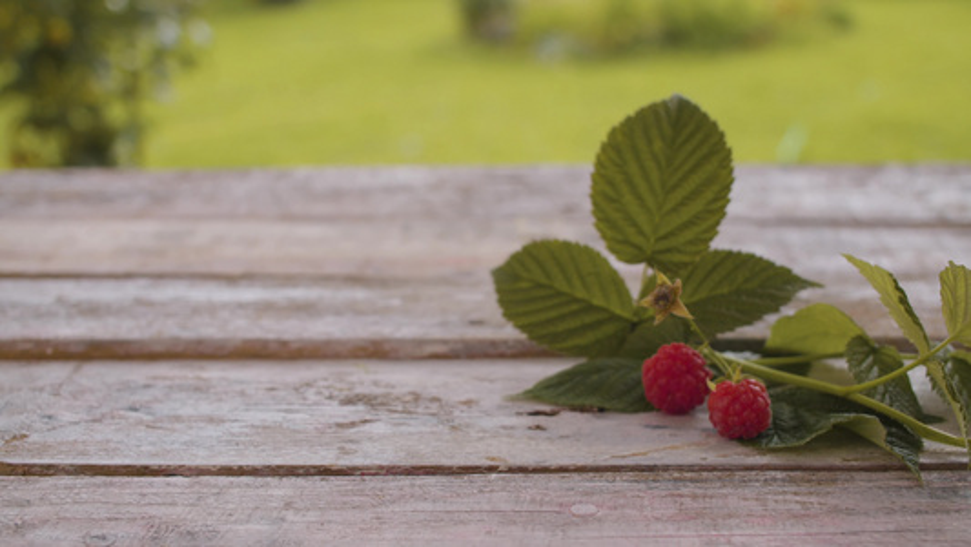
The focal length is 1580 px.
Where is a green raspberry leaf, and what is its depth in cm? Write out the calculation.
Position in the image: (720, 298)
Edges: (625, 343), (791, 270)
Size in the image = sqrt((791 - 625)^2 + (343 - 270)^2) = 181 px
True size: about 5.7 cm
Depth = focal length * true size / size in the image = 1580 * 5.7 / 181 = 49.8 cm
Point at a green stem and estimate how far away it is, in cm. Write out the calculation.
Position in the image: (855, 400)
Edges: (729, 358), (966, 443)
Size in the image = sqrt((966 - 729)^2 + (443 - 358)^2) = 252 px
True size: about 7.3 cm
Depth = focal length * true size / size in the image = 1580 * 7.3 / 252 = 45.8 cm
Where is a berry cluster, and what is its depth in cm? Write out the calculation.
Position in the image: (693, 387)
Edges: (643, 363), (769, 422)
Size in the image = sqrt((769 - 643)^2 + (422 - 363)^2) = 139 px
True size: about 4.1 cm
Depth = focal length * true size / size in the image = 1580 * 4.1 / 139 = 46.6 cm
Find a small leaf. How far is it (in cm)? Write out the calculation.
Position in the image: (662, 185)
Edges: (645, 263), (682, 97)
Size in the image = sqrt((682 - 645)^2 + (263 - 97)^2) = 170 px
True size: about 5.2 cm
Depth = focal length * true size / size in the image = 1580 * 5.2 / 170 = 48.3 cm
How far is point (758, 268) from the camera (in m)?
0.500
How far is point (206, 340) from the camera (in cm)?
54.2
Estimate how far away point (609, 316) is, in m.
0.498
